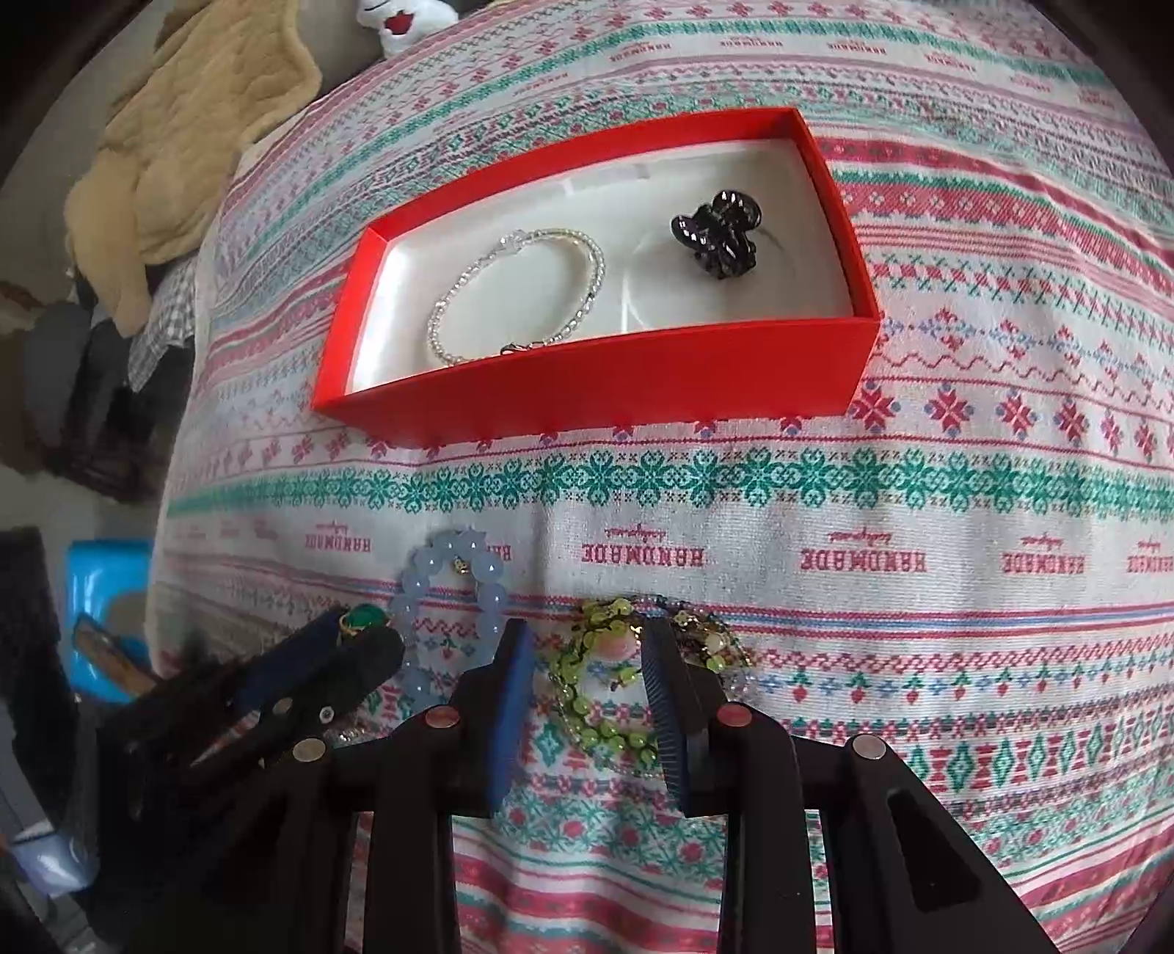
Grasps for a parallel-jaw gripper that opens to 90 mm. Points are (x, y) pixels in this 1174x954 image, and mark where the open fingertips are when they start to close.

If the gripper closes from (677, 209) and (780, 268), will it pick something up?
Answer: Yes

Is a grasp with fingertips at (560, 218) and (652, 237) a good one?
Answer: No

